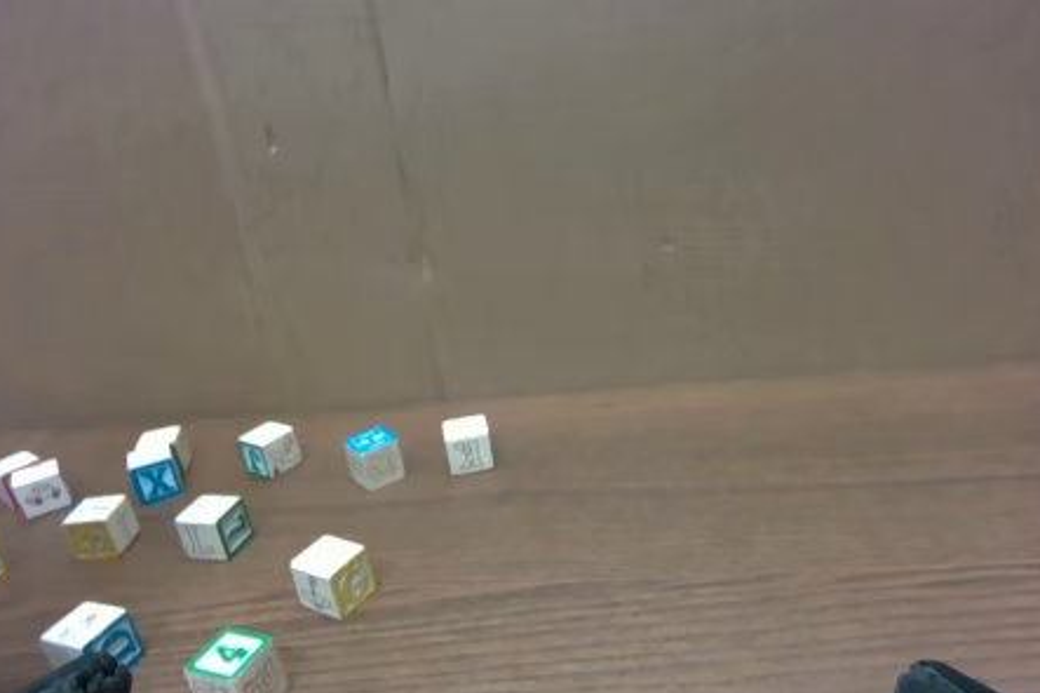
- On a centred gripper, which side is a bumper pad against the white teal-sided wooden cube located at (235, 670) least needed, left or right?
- Right.
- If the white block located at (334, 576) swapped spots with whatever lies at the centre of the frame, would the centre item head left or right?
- Left.
